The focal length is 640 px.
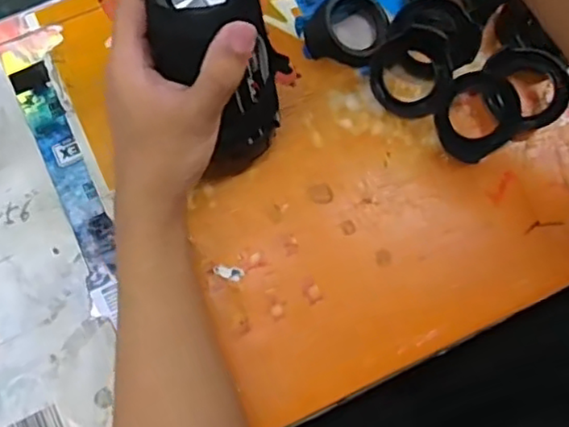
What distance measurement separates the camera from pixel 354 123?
500mm

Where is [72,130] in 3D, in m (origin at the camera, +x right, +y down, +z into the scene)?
(-0.164, -0.064, 0.479)

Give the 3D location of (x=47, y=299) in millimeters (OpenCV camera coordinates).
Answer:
(-171, 61, 453)

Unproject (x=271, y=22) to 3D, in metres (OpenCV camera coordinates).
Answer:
(-0.012, -0.155, 0.512)

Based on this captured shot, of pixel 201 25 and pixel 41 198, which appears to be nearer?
pixel 201 25

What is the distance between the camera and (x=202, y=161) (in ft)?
1.291

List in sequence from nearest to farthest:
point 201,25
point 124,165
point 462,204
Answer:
point 201,25 < point 124,165 < point 462,204

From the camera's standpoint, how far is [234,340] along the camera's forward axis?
45.7cm

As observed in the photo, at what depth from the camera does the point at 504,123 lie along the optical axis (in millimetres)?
498

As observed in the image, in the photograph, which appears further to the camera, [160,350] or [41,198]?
[41,198]

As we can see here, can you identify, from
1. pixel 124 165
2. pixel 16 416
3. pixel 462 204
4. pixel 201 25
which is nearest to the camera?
pixel 201 25

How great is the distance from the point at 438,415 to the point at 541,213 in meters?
0.180

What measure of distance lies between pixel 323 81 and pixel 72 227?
0.226 m

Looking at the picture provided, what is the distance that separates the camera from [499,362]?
1.719ft

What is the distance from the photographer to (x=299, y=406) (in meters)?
0.452

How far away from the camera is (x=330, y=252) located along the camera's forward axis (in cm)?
47.9

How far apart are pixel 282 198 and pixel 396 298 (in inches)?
4.34

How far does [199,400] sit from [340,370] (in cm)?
11.2

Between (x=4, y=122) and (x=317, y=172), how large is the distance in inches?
9.61

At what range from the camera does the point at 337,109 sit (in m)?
0.504

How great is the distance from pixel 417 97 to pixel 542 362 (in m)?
0.223

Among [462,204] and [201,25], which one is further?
[462,204]

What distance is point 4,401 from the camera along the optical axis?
43.7 cm
